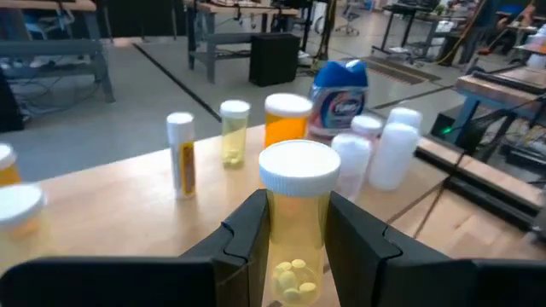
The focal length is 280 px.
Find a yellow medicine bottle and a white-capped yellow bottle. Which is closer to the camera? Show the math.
Yellow medicine bottle: at (288, 107), depth: about 25.8 cm
White-capped yellow bottle: at (181, 131), depth: about 20.0 cm
Compare the depths: 20.0 < 25.8
Closer: white-capped yellow bottle
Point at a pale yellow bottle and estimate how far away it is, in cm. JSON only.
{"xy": [234, 107], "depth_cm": 25.7}
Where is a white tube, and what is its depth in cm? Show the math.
Pixel: (397, 146)
Endpoints: (381, 190), (405, 125)
Size in pixels = sqrt((405 - 381)^2 + (190 - 125)^2) = 69 px
Physical size: about 6.8 cm
Depth = focal length * physical size / size in pixels = 280 * 6.8 / 69 = 27.6 cm
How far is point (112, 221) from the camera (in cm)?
20.8
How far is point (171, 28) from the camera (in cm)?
439.0
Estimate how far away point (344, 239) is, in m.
0.080
